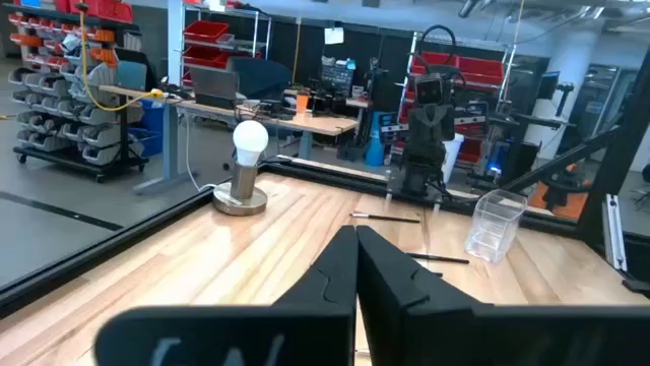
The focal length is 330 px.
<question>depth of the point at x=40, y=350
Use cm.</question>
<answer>26.6 cm</answer>
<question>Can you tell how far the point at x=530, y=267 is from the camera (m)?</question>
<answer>0.538 m</answer>
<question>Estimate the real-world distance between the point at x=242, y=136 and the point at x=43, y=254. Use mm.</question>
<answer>1709 mm</answer>
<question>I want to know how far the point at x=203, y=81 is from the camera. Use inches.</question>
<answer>90.5 in</answer>
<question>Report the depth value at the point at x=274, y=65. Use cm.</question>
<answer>342.9 cm</answer>
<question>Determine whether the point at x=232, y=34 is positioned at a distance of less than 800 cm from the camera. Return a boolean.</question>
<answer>true</answer>
